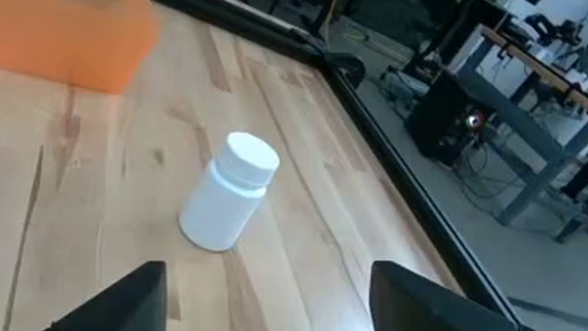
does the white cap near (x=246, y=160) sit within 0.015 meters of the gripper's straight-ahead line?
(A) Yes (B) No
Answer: (B)
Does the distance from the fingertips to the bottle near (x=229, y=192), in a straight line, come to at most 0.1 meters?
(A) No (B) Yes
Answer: (A)
